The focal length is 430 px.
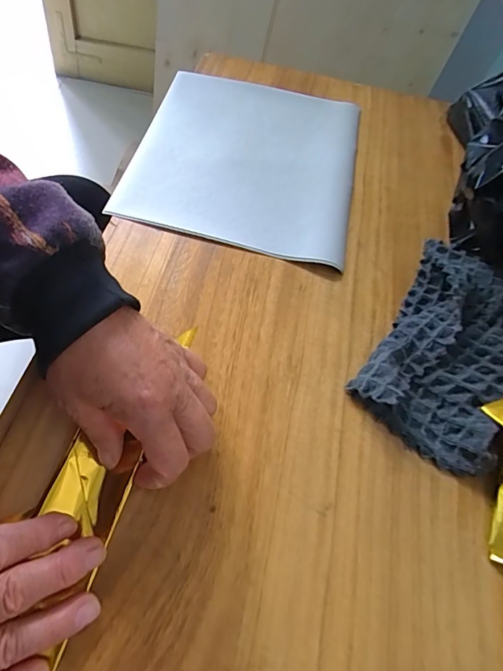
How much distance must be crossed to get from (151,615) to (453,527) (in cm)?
18.5

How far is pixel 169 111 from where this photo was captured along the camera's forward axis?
436mm

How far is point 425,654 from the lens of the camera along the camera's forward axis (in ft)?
0.871

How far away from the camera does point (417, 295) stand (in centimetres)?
38.0

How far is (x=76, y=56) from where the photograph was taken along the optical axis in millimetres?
1037

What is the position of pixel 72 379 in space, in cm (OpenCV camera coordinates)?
(-9.7, 2.2, 21.8)

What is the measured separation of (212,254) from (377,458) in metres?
0.191

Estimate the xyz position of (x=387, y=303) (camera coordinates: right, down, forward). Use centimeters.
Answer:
(10.3, -3.0, 37.5)

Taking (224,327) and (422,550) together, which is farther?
(224,327)

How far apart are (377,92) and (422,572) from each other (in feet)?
1.605

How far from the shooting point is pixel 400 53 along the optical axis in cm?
89.6

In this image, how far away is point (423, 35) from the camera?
33.31 inches

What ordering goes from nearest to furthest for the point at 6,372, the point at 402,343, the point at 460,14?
the point at 402,343
the point at 6,372
the point at 460,14

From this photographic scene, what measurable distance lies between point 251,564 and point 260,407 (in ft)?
0.302

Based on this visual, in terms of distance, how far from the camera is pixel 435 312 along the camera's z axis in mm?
363

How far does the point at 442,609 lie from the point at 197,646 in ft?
0.446

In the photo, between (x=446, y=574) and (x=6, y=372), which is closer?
(x=446, y=574)

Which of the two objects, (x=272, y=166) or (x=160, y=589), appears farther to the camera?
(x=272, y=166)

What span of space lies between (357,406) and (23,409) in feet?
0.744

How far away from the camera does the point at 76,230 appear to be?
0.220 meters

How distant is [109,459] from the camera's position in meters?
0.257

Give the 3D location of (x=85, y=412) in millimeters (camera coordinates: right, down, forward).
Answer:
(-95, 42, 233)

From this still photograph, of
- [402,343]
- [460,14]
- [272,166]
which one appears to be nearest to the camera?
[402,343]
